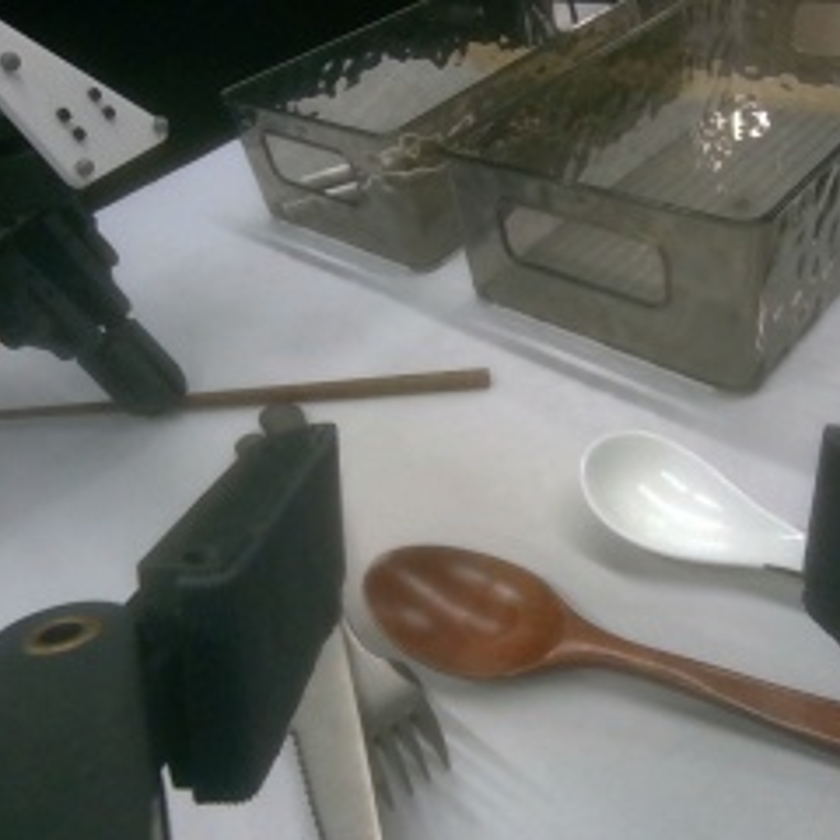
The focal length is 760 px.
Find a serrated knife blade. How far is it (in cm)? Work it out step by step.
Pixel: (323, 726)
Opposite edges: (299, 747), (361, 734)
Apparent span = √((361 − 299)² + (747 − 734)²) = 63 px
Real span ≈ 1.7 cm
Depth = focal length × real span / apparent span = 760 × 1.7 / 63 = 20.5 cm
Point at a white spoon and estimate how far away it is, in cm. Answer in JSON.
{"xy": [663, 498], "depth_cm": 25.1}
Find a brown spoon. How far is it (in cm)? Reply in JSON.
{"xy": [467, 614], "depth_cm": 22.4}
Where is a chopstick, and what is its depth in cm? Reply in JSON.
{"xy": [474, 376], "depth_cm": 32.7}
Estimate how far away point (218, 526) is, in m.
0.074
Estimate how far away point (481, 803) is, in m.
0.202
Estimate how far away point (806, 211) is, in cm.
26.6
